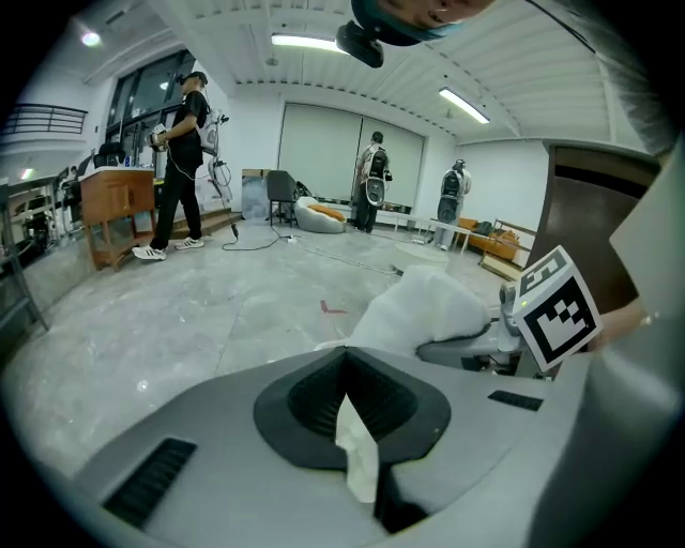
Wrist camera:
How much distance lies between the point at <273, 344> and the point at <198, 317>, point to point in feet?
1.1 ft
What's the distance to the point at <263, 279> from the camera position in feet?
2.7 ft
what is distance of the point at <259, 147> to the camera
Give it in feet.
8.5 ft
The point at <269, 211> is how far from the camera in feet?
8.9 ft
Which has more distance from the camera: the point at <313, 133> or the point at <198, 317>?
the point at <313, 133>
